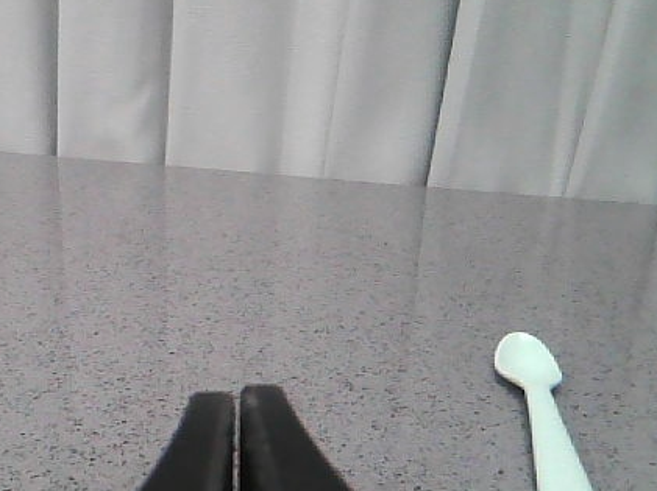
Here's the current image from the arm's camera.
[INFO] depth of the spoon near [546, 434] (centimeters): 34.7
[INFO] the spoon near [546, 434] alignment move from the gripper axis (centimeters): right by 14.4, then down by 13.2
